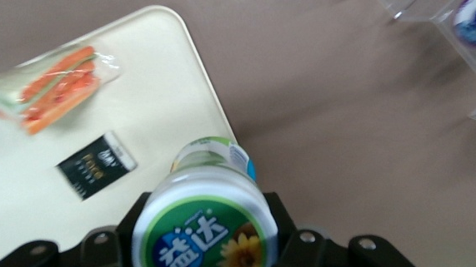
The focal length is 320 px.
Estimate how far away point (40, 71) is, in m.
0.319
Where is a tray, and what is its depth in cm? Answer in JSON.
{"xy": [161, 105], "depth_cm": 38.8}
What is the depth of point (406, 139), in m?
0.392
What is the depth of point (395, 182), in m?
0.402
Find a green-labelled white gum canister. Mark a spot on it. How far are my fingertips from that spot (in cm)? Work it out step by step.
Where the fingertips would meet: at (212, 203), depth ≈ 15.5 cm
Green-labelled white gum canister: at (206, 229), depth ≈ 11.5 cm
Forward = object depth − fingertip depth = 11.5 − 15.5 = -4.0 cm
Right of the fingertips ≈ 0.0 cm
Down from the fingertips ≈ -0.4 cm
Distance = √(forward² + right² + down²) = √((-4.0)² + 0.0² + (-0.4)²) = 4.0 cm
